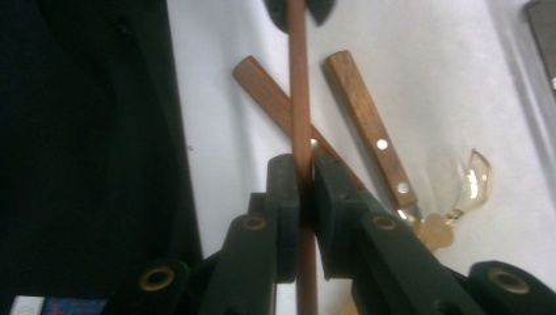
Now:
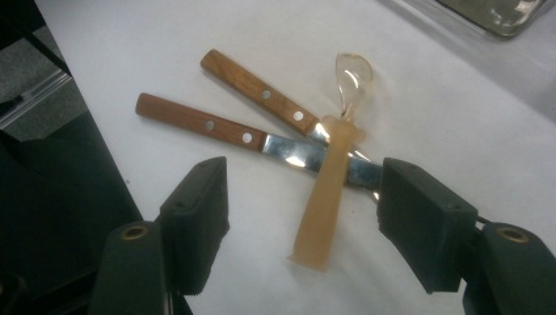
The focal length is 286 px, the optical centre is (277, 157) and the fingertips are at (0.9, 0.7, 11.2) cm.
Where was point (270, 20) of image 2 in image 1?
[414, 50]
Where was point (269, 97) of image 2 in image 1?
[383, 150]
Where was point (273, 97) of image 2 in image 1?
[387, 152]
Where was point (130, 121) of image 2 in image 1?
[215, 75]
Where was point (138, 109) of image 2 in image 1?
[235, 71]
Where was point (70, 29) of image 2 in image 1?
out of view
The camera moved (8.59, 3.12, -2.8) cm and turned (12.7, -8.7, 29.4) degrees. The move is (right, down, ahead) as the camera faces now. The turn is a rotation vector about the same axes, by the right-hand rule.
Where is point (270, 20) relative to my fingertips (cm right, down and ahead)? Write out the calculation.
Match in image 1: (414, 50)
Lens distortion: small
With the camera's turn undone = (414, 50) rotated by (-12.7, 8.7, -29.4) degrees = (400, 48)
Disparity in x = 400 − 270 = 130 px
Pixels from centre = 400 − 277 = 123 px
Depth = (focal length × move right − pixels from centre × move ahead) ÷ disparity = (286 × 8.59 − 123 × (-2.8)) ÷ 130 = (2456.74 − (-344.4)) ÷ 130 = 2801.14 ÷ 130 = 21.5 cm
Right of the camera = (x − centre x) × depth ÷ focal length = (270 − 277) × 21.5 ÷ 286 = -0.5 cm
Down from the camera = (y − centre y) × depth ÷ focal length = (20 − 157) × 21.5 ÷ 286 = -10.3 cm
Offset = (right, down, depth) − fingertips = (-0.5, -10.3, 21.5) − (0.9, 0.7, 11.2) = (-1.4, -11.0, 10.3) cm
If I closed now, would that point be between the fingertips? no
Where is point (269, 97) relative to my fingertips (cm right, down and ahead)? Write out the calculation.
Match in image 1: (383, 150)
Lens distortion: small
With the camera's turn undone = (383, 150) rotated by (-12.7, 8.7, -29.4) degrees = (431, 146)
Disparity in x = 431 − 269 = 162 px
Pixels from centre = 431 − 277 = 154 px
Depth = (focal length × move right − pixels from centre × move ahead) ÷ disparity = (286 × 8.59 − 154 × (-2.8)) ÷ 162 = (2456.74 − (-431.2)) ÷ 162 = 2887.94 ÷ 162 = 17.8 cm
Right of the camera = (x − centre x) × depth ÷ focal length = (269 − 277) × 17.8 ÷ 286 = -0.5 cm
Down from the camera = (y − centre y) × depth ÷ focal length = (97 − 157) × 17.8 ÷ 286 = -3.7 cm
Offset = (right, down, depth) − fingertips = (-0.5, -3.7, 17.8) − (0.9, 0.7, 11.2) = (-1.4, -4.4, 6.6) cm
If I closed now, would that point be between the fingertips? no
